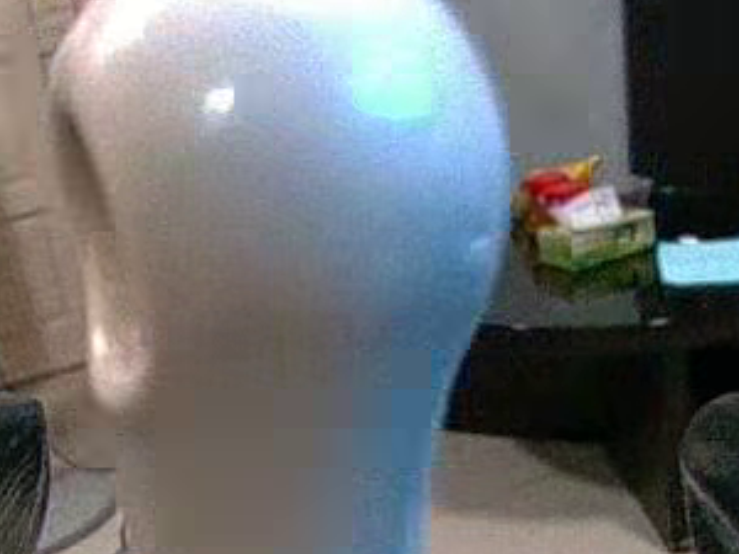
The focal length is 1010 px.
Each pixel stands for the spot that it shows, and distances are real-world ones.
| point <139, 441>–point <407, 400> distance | 1.9 cm |
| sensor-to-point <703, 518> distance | 10.3 cm |
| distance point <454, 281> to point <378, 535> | 2.1 cm |
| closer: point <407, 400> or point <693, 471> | point <407, 400> |
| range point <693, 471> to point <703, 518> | 0.5 cm |
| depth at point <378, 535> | 7.6 cm |
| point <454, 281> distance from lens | 6.8 cm |
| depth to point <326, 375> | 6.6 cm |
